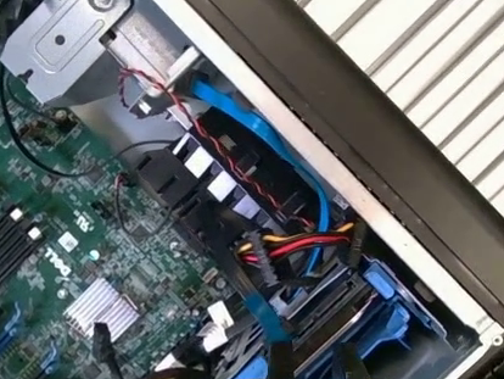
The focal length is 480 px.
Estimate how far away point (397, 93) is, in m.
0.390
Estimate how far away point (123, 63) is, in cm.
29.4
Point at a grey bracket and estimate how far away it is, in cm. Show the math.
Pixel: (56, 45)
Endpoints: (41, 5), (96, 60)
Apparent size = √((96 − 41)² + (60 − 5)²) = 78 px
Physical size ≈ 4.9 cm
Depth = focal length × physical size / apparent size = 480 × 4.9 / 78 = 30.2 cm
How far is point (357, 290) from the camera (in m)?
0.240
